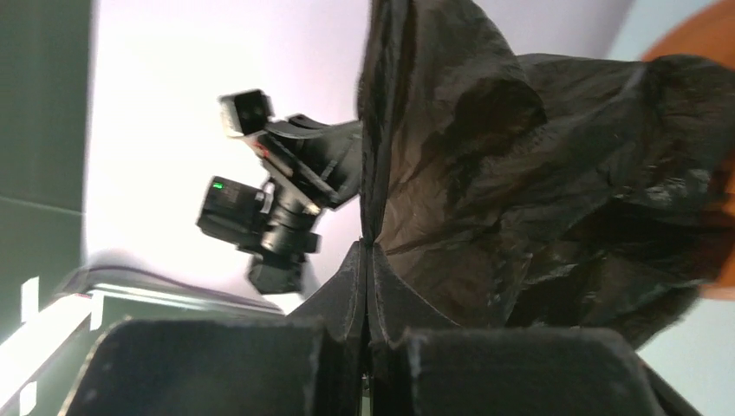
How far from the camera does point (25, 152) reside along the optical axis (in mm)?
809

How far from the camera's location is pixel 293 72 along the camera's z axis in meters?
0.723

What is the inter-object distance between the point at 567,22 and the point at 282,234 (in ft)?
2.399

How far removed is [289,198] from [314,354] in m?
0.350

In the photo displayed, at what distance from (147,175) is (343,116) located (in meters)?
0.419

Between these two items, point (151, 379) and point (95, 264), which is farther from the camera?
point (95, 264)

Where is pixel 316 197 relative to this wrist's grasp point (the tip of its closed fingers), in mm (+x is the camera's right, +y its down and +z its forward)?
(-47, -27, 191)

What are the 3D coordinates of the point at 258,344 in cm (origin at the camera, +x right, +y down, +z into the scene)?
(-1.0, 1.2, 3.2)

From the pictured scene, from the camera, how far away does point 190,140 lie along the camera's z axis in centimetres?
74.5

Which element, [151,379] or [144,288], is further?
[144,288]

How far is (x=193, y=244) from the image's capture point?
2.712 ft

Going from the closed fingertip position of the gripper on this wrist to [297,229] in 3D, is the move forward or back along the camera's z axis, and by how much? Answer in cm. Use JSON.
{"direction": "forward", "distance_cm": 24.8}

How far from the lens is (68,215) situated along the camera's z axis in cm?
86.3

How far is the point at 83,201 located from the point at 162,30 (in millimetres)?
387

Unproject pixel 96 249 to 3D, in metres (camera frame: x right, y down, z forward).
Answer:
(-0.595, 0.089, 0.803)

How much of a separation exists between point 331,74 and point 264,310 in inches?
22.47

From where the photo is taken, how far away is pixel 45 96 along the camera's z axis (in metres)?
0.754

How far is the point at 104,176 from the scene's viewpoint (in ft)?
2.456

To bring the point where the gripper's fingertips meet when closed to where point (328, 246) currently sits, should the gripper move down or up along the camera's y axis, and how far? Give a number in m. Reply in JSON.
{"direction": "down", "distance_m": 0.072}

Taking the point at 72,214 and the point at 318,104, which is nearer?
the point at 318,104

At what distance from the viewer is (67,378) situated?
0.659 metres

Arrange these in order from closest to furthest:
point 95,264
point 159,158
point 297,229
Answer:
1. point 297,229
2. point 159,158
3. point 95,264

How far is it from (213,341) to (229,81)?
0.772 m

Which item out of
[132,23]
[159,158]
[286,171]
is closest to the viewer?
[286,171]

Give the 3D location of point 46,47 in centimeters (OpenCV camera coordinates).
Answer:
(-62.0, -30.8, 70.8)

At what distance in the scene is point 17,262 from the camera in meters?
0.885

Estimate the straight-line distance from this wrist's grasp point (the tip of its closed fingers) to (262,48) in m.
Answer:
0.668
